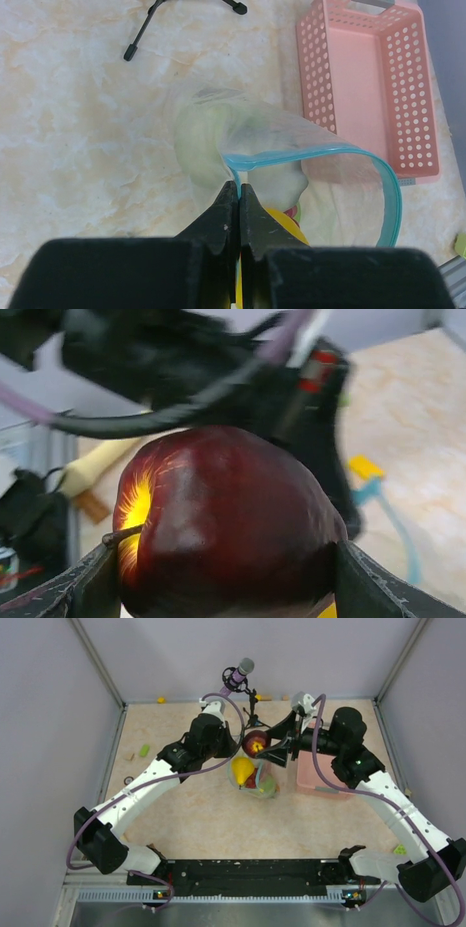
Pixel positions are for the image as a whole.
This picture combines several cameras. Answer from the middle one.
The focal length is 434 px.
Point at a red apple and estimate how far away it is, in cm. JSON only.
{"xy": [226, 533], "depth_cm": 11.3}
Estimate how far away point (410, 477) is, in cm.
60.9
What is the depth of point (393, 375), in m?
0.754
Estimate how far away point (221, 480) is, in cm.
11.8
